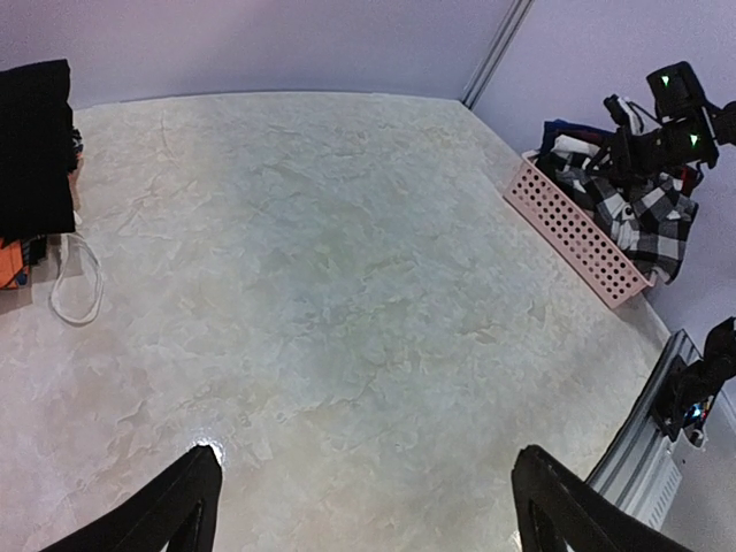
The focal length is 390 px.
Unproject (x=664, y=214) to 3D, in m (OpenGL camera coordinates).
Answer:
(0.481, 0.089, -0.500)

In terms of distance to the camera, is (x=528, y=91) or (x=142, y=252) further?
(x=528, y=91)

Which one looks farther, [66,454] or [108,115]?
[108,115]

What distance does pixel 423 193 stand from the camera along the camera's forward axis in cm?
54.5

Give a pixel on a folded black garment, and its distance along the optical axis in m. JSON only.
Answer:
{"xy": [36, 150], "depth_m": 0.250}

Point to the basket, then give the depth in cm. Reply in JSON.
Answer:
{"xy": [575, 231], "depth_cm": 54.5}

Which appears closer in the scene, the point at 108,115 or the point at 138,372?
the point at 138,372

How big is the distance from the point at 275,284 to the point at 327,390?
0.11m

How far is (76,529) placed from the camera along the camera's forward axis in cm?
17.4

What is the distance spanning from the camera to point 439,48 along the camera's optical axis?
727mm

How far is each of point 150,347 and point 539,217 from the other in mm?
569

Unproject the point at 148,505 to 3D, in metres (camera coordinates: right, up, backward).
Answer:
(-0.043, -0.047, -0.061)

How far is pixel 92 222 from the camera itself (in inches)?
12.86

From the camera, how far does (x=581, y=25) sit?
628 millimetres

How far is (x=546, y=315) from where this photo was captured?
475 millimetres

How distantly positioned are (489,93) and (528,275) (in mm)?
580

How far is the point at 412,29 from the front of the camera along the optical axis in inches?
25.69

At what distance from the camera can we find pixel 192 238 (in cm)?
36.0
